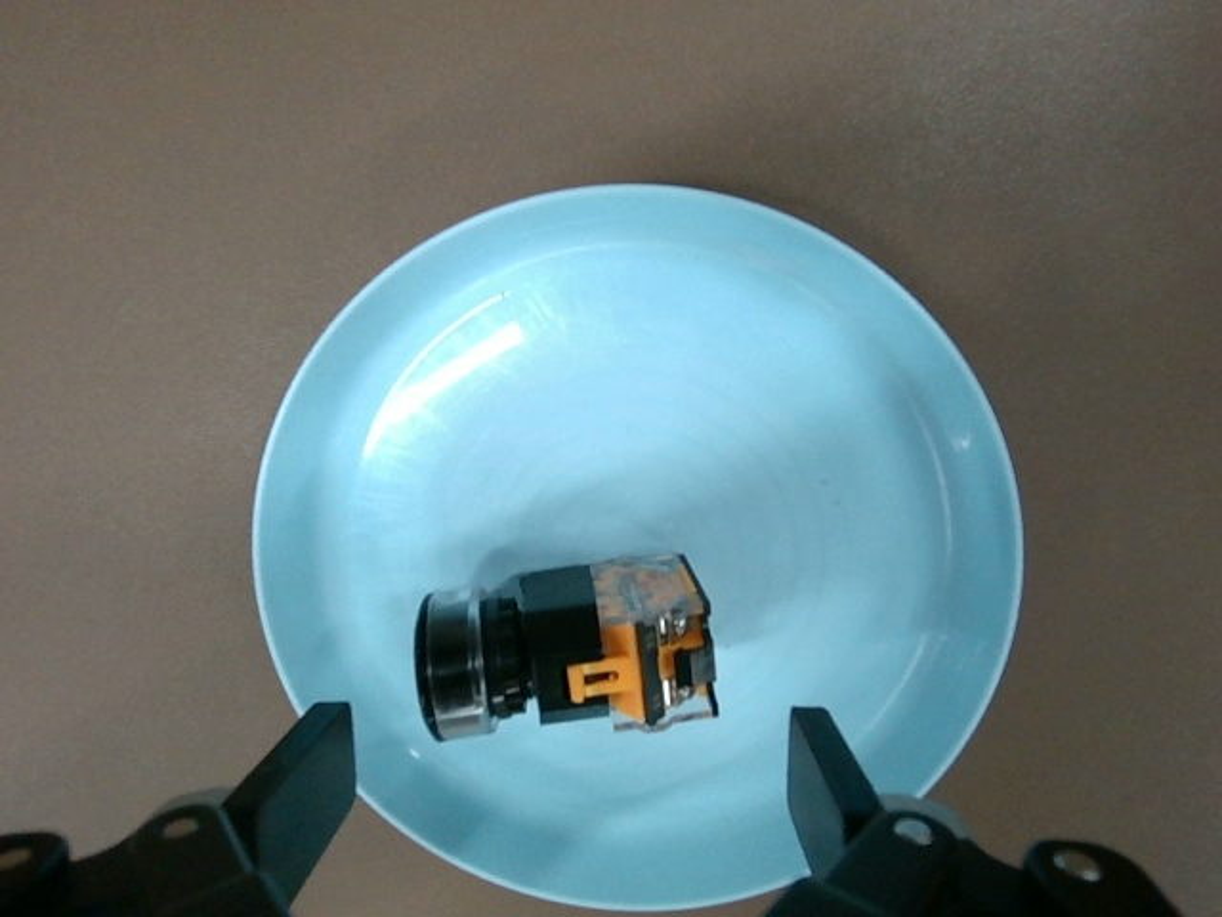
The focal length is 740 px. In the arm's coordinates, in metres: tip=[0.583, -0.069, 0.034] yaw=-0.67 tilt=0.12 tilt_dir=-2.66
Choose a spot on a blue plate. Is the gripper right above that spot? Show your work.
Blue plate: pixel (642, 537)
Spot straight below the gripper: (573, 731)
Gap right in the picture ≈ 0.016 m
Gap up in the picture ≈ 0.037 m
Picture right, in the arm's axes = (cos(yaw), sin(yaw)) = (cos(-0.67), sin(-0.67)) = (0.784, -0.621)
Picture up, in the arm's axes = (-sin(yaw), cos(yaw)) = (0.621, 0.784)
Move = gap right × picture right + gap up × picture up = 0.016 × (0.784, -0.621) + 0.037 × (0.621, 0.784) = (0.036, 0.019) m
New position = tip + move = (0.583, -0.069) + (0.036, 0.019) = (0.619, -0.050) m
Distance to move = √(0.036² + 0.019²) = 0.041 m
Lined up (within 0.02 m)? 0.041 ≥ 0.02, so no
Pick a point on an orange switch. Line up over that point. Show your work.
Orange switch: pixel (571, 646)
Spot straight below the gripper: (573, 731)
Gap right in the picture ≈ 0.001 m
Gap up in the picture ≈ 0.023 m
Picture right, in the arm's axes = (cos(yaw), sin(yaw)) = (cos(-0.67), sin(-0.67)) = (0.784, -0.621)
Picture up, in the arm's axes = (-sin(yaw), cos(yaw)) = (0.621, 0.784)
Move = gap right × picture right + gap up × picture up = 0.001 × (0.784, -0.621) + 0.023 × (0.621, 0.784) = (0.015, 0.017) m
New position = tip + move = (0.583, -0.069) + (0.015, 0.017) = (0.598, -0.052) m
Distance to move = √(0.015² + 0.017²) = 0.023 m
Lined up already (within 0.02 m)? 0.023 ≥ 0.02, so no
